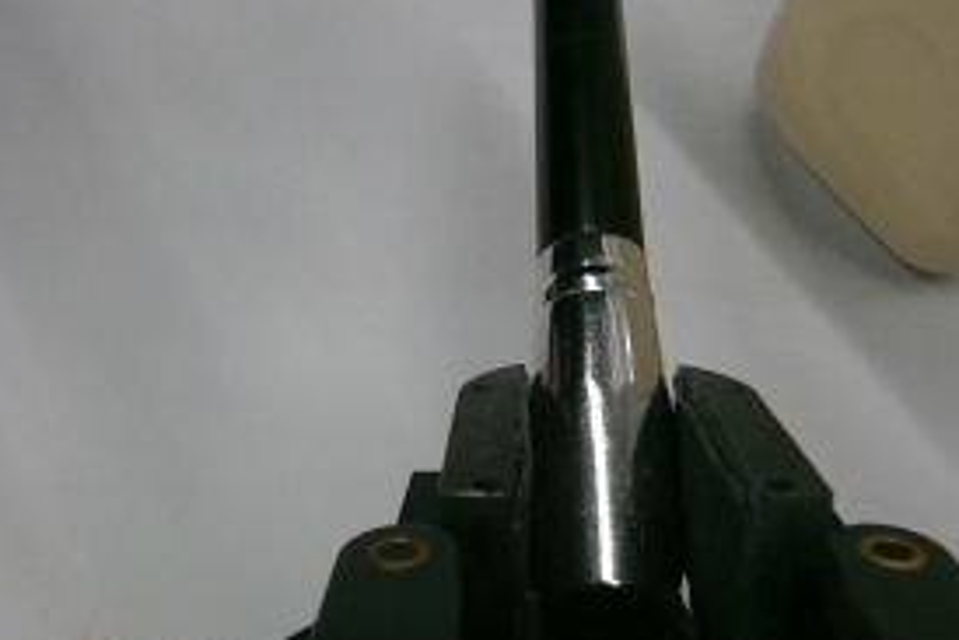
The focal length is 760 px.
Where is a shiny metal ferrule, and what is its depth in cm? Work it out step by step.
Location: (603, 526)
Opposite edges: (529, 414), (669, 409)
Span in the image = sqrt((669 - 529)^2 + (414 - 409)^2) = 140 px
Actual span ≈ 1.6 cm
Distance = focal length * actual span / span in the image = 760 * 1.6 / 140 = 8.7 cm
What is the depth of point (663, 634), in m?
0.08
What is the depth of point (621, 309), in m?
0.09
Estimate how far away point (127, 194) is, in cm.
19.5
